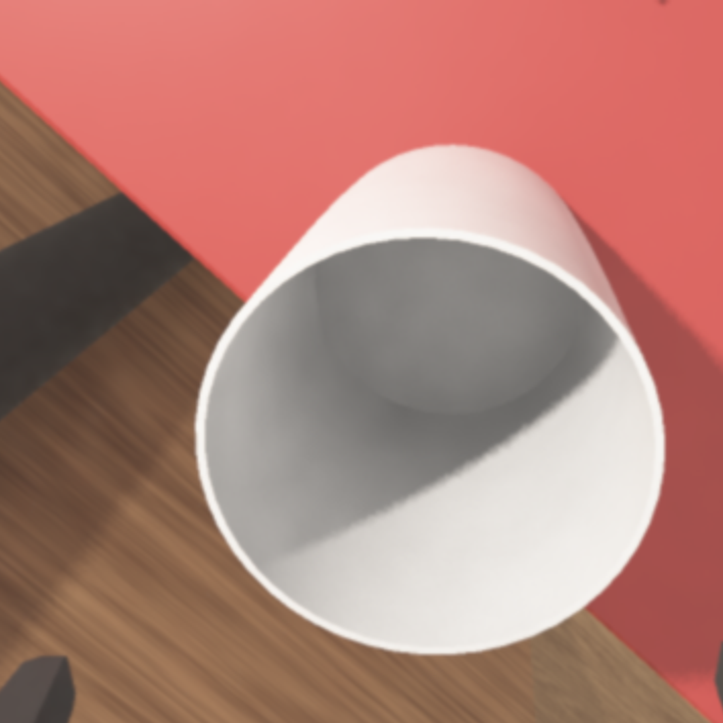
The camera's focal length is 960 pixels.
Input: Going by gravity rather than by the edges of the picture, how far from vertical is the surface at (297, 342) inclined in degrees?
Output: About 1°
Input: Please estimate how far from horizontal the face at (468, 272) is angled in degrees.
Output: About 0°
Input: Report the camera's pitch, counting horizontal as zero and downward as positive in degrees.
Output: About 69°
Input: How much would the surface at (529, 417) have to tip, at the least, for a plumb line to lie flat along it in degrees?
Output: About 1°
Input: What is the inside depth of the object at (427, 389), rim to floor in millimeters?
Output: About 93 mm
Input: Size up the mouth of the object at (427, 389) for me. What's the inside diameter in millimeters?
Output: About 67 mm
